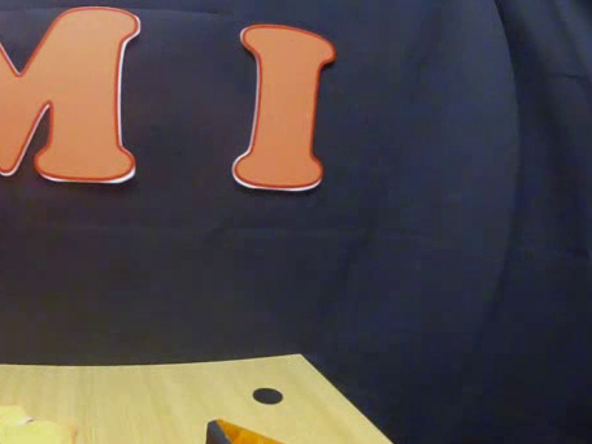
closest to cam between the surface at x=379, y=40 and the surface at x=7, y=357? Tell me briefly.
The surface at x=7, y=357 is closer.
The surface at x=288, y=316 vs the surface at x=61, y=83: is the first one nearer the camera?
no
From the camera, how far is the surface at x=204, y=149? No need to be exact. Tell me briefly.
Roughly 61 centimeters.
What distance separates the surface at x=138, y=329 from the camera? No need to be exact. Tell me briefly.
I'd estimate 65 centimeters.
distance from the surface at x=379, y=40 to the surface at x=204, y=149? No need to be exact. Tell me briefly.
My estimate is 42 centimeters.
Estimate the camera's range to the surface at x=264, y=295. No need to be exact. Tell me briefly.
74 centimeters or so.
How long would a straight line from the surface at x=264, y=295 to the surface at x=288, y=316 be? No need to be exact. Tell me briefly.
Around 8 centimeters.
